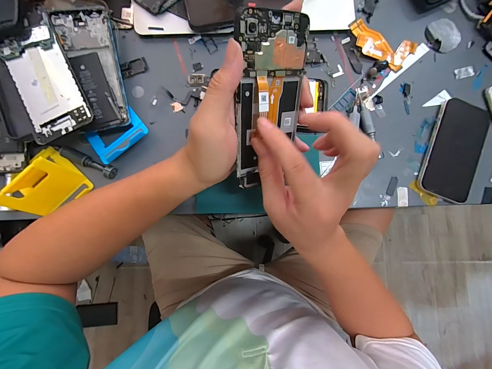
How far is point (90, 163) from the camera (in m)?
0.292
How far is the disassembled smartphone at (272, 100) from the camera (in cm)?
21.9
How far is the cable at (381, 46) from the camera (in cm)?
34.1
